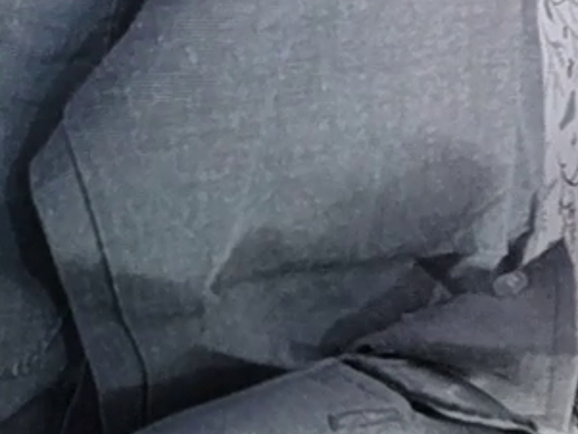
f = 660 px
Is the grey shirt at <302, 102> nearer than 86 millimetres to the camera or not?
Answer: no
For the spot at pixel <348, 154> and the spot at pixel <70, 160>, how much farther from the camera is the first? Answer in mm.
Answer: It's 60 millimetres deeper.
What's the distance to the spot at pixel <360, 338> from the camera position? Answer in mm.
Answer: The camera is 167 millimetres from the spot at pixel <360, 338>.
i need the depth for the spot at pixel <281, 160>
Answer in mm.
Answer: It's 145 millimetres away.
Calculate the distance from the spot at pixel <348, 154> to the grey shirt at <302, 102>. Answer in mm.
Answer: approx 23 millimetres
